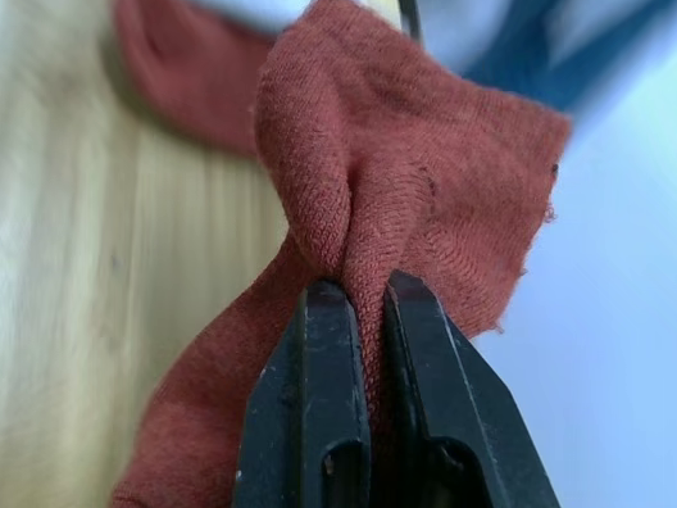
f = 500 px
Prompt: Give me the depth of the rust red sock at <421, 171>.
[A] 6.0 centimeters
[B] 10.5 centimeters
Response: [B]

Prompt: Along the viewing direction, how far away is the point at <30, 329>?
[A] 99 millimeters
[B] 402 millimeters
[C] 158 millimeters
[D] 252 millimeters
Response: [C]

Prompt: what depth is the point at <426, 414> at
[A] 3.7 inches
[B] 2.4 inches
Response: [B]

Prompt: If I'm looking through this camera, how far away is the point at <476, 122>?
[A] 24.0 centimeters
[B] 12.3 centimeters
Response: [B]

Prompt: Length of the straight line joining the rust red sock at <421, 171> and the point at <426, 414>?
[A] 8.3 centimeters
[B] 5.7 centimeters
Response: [B]

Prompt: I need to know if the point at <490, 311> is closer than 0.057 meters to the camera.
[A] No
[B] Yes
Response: [A]

